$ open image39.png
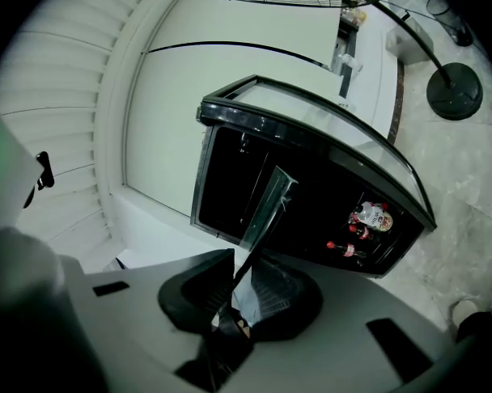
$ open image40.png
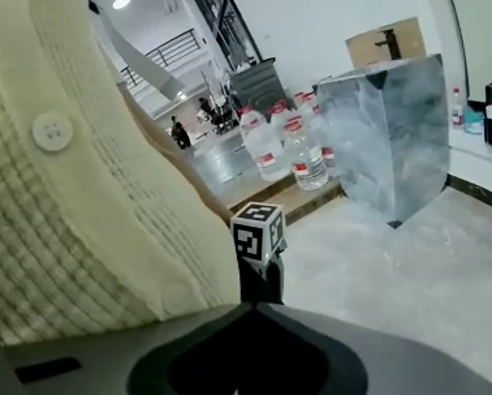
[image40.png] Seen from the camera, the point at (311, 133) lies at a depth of 1323mm.
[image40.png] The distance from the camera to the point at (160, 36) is 4103mm.
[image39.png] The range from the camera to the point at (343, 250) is 419mm.
